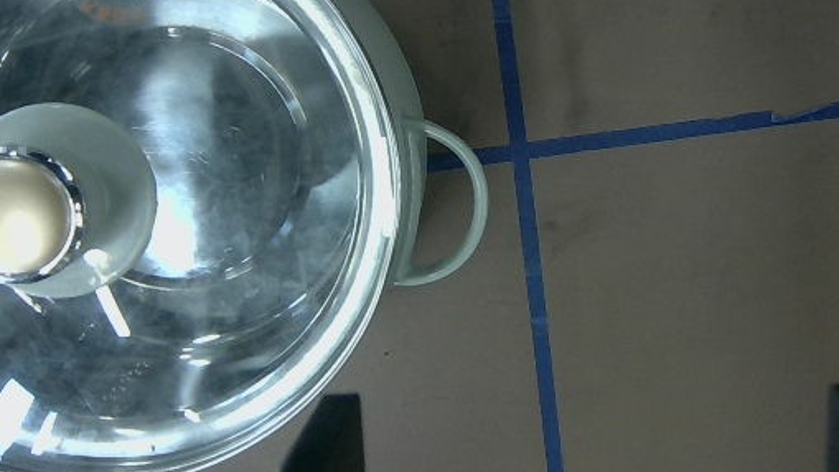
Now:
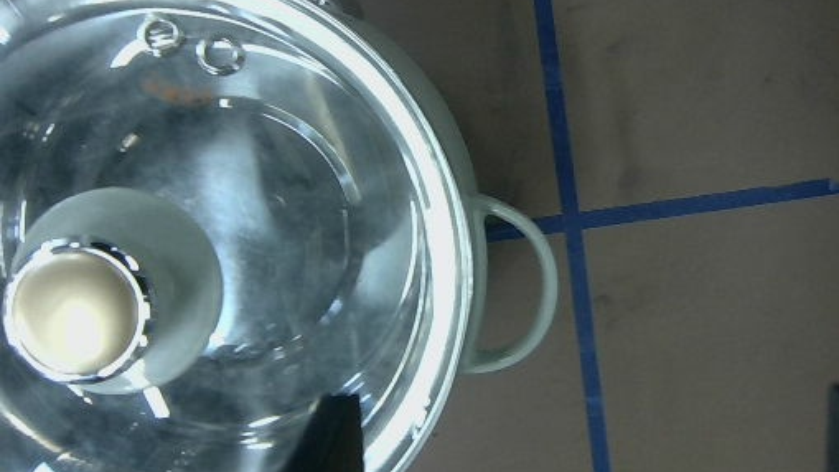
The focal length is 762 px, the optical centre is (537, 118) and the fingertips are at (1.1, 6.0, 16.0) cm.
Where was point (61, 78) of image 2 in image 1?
[8, 5]
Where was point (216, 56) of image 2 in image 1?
out of view
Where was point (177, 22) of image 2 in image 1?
out of view
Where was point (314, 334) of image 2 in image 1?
[263, 256]
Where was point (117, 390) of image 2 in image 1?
[57, 293]
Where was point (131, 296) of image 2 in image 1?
[64, 204]
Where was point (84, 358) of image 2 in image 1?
[23, 261]
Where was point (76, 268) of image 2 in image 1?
[13, 175]
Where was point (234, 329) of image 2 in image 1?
[186, 249]
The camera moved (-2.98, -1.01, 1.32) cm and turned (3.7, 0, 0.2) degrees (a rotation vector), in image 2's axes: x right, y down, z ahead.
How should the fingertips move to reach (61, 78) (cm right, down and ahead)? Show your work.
Same point in image 1: (8, 5)
Lens distortion: small
Corrected for the turn = (8, 5) rotated by (-3.7, 0, -0.2) degrees = (12, 57)
Disparity in x = 12 − 61 = -49 px
Pixels from centre = 12 − 537 = -525 px
Depth = (focal length × move right − pixels from centre × move ahead) ÷ disparity = (762 × (-2.98) − (-525) × 1.32) ÷ (-49) = (-2270.76 − (-693)) ÷ (-49) = -1577.76 ÷ (-49) = 32.2 cm
Right of the camera = (x − centre x) × depth ÷ focal length = (61 − 537) × 32.2 ÷ 762 = -20.1 cm
Down from the camera = (y − centre y) × depth ÷ focal length = (78 − 118) × 32.2 ÷ 762 = -1.7 cm
Offset = (right, down, depth) − fingertips = (-20.1, -1.7, 32.2) − (1.1, 6.0, 16.0) = (-21.2, -7.7, 16.2) cm
Between the fingers? no
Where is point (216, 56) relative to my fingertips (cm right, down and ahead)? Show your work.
Same point in image 1: out of view, so can't triangulate
Depth ≈ 32.2 cm
Right of the camera = (x − centre x) × depth ÷ focal length = (216 − 537) × 32.2 ÷ 762 = -13.6 cm
Down from the camera = (y − centre y) × depth ÷ focal length = (56 − 118) × 32.2 ÷ 762 = -2.6 cm
Offset = (right, down, depth) − fingertips = (-13.6, -2.6, 32.2) − (1.1, 6.0, 16.0) = (-14.7, -8.6, 16.2) cm
Between the fingers? no
